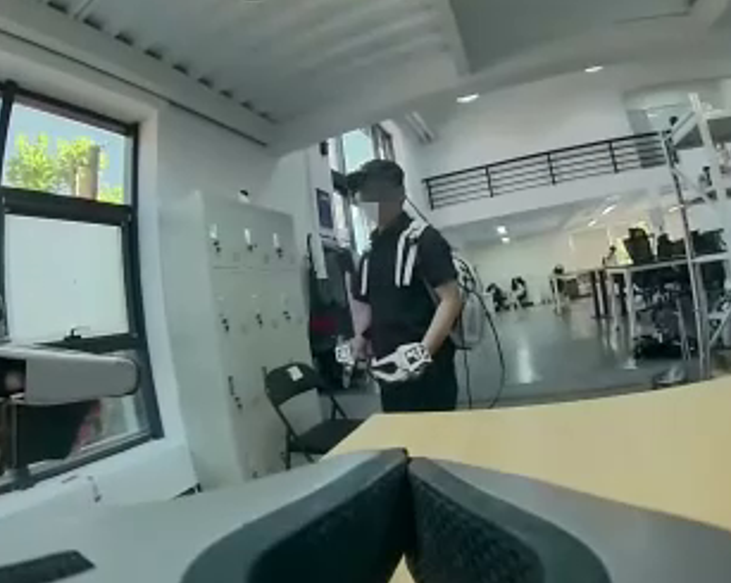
Operator: How far do you reckon the spot at (505, 248) is from the spot at (234, 262) in centimetres? Answer in a sentence.
Robot: That's roughly 391 cm.
Operator: how far away is the spot at (598, 36) from the spot at (263, 53)
Measure in centimetres. Tell me briefly.
Robot: roughly 237 cm
Operator: Does the spot at (234, 262) appear closer to the camera than the spot at (567, 101) in this picture? Reply YES or NO.
Robot: YES
Operator: Report the depth value at the spot at (598, 36). Measure in centimetres. Answer in a sentence.
Robot: That's 191 cm.
Operator: Which is further off, the spot at (505, 248) or the spot at (129, 122)? Tell me briefly.
Robot: The spot at (505, 248), by depth.
Operator: I need the actual distance from the spot at (167, 189) to the spot at (129, 122), not the on-screen one. Measure in centimetres. Answer in a sentence.
Robot: That's roughly 63 cm.
Operator: What distance separates the spot at (263, 53) from the camera in centimetres? Tell me briefly.
Robot: Close to 216 cm.
Operator: Compute the depth of the spot at (167, 189) in camera coordinates. Measure in centimetres. Answer in a sentence.
Robot: That's 221 cm.
